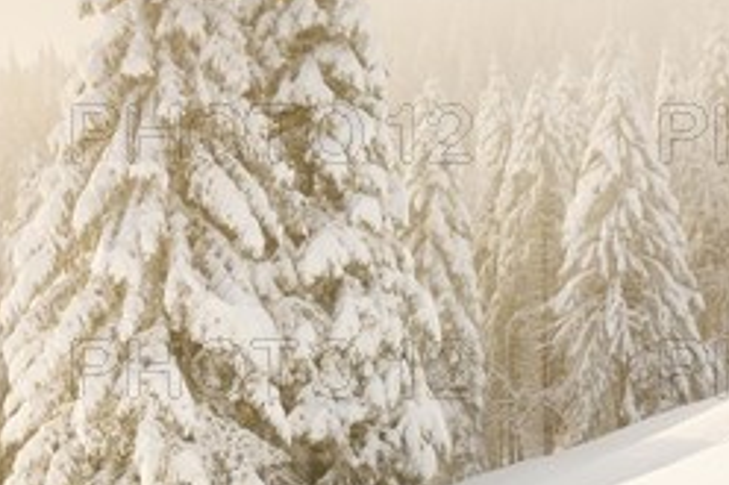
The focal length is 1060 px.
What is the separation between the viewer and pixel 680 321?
1491 inches

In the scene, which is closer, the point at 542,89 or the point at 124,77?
the point at 124,77

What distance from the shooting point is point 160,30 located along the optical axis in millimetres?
14963

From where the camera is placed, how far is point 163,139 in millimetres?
15012

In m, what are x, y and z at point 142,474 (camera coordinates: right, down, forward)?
(-2.88, 3.01, 13.81)

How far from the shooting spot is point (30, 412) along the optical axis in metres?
14.8

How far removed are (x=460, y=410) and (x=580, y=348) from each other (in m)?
5.77

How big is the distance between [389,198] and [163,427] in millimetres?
5218

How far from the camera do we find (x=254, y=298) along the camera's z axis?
14986mm

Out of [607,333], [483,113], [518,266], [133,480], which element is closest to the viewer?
[133,480]

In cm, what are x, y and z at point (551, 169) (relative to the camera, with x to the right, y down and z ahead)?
(788, -313, 4473)

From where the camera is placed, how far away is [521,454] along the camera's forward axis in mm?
51147

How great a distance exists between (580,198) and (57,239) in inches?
1041

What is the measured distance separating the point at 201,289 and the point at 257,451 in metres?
2.41

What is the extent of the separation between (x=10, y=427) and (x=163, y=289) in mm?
2886

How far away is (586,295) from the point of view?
38737 millimetres

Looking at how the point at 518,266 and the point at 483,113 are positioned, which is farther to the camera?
the point at 483,113

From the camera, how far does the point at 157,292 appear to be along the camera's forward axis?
1481cm

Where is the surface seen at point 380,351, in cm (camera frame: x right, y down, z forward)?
(25, 169, 1658)

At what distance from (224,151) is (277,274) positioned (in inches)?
78.3

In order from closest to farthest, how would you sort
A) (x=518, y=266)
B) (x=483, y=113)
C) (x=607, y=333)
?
1. (x=607, y=333)
2. (x=518, y=266)
3. (x=483, y=113)

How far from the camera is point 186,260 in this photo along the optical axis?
14771 millimetres

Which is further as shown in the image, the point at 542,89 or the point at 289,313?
the point at 542,89
